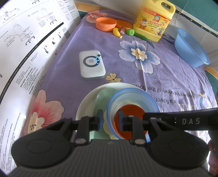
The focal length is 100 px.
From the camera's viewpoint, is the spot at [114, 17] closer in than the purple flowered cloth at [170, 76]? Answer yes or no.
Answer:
No.
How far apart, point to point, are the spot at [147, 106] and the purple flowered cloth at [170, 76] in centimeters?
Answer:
The distance separating the spot at [147, 106] and the purple flowered cloth at [170, 76] is roughly 21.7 centimeters.
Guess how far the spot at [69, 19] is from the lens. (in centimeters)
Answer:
Along the camera's viewing axis, the spot at [69, 19] is 37.3 centimeters out.
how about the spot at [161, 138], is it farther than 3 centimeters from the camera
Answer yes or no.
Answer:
Yes.
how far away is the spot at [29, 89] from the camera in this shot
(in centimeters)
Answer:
The spot at [29, 89] lies at roughly 20.2 centimeters from the camera.
